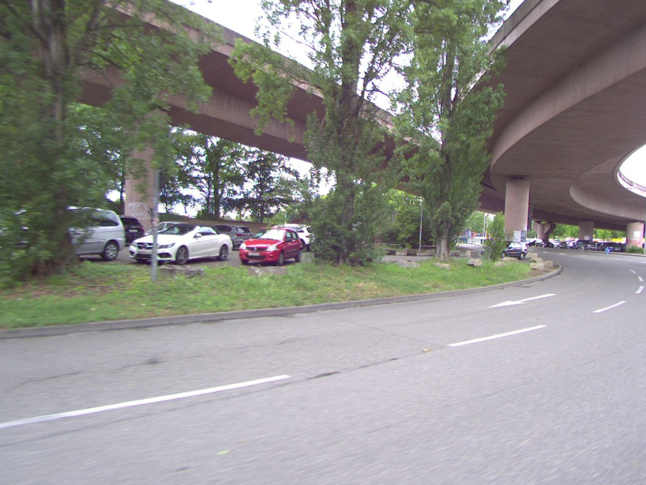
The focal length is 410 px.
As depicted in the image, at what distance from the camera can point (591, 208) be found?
56.8m

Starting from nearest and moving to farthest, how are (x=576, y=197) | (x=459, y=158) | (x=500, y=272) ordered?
(x=500, y=272)
(x=459, y=158)
(x=576, y=197)

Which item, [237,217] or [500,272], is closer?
[500,272]

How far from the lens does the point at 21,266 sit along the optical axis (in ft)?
28.9

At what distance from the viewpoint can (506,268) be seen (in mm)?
20345

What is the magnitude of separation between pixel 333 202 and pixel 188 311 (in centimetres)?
717

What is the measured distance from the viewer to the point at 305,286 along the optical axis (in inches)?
400

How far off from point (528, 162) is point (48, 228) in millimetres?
35622

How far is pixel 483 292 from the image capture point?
12388 mm

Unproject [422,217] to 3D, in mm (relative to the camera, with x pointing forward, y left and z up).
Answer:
(36978, -8987, 2148)

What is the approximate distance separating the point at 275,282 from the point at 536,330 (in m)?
6.22

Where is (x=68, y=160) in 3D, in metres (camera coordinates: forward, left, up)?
(7.59, 4.80, 1.49)

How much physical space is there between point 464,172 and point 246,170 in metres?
21.0

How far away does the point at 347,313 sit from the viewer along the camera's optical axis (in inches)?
334

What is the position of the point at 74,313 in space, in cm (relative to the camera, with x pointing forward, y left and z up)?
(686, 424, -116)

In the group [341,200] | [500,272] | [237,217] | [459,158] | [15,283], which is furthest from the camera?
[237,217]

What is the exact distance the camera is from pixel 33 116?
7.70 m

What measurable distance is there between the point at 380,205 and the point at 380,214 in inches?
13.3

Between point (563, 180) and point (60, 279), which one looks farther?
point (563, 180)

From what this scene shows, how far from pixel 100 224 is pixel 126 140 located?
252 inches

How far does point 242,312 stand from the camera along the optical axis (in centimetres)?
836

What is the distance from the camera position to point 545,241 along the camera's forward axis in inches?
2814

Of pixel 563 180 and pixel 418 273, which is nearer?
pixel 418 273
